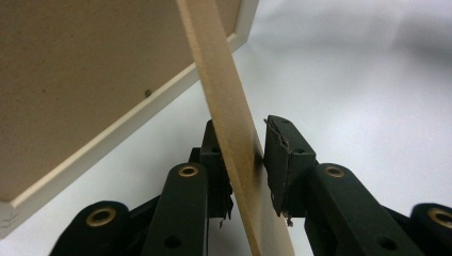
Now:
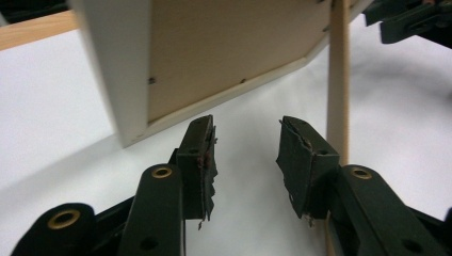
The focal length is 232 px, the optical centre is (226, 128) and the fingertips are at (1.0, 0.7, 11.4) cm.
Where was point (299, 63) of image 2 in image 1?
[231, 42]
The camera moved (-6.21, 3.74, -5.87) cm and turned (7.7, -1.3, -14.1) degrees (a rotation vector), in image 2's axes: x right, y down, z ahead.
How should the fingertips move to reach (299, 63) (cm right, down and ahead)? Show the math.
Same point in image 1: (231, 42)
Lens distortion: small
With the camera's turn undone = (231, 42) rotated by (-7.7, 1.3, 14.1) degrees = (252, 80)
Shift in x = 252 - 299 = -47 px
Pixels from centre = 252 - 226 = 26 px
Depth = (focal length × move right - pixels from centre × move ahead) / shift = (232 × (-6.21) - 26 × (-5.87)) / (-47) = (-1440.72 - (-152.62)) / (-47) = -1288.1 / (-47) = 27.4 cm
Right of the camera = (x - centre x) × depth / focal length = (299 - 226) × 27.4 / 232 = 8.6 cm
Down from the camera = (y - centre y) × depth / focal length = (63 - 128) × 27.4 / 232 = -7.7 cm
Offset = (right, down, depth) - fingertips = (8.6, -7.7, 27.4) - (1.0, 0.7, 11.4) = (7.6, -8.4, 16.0) cm
Between the fingers? no
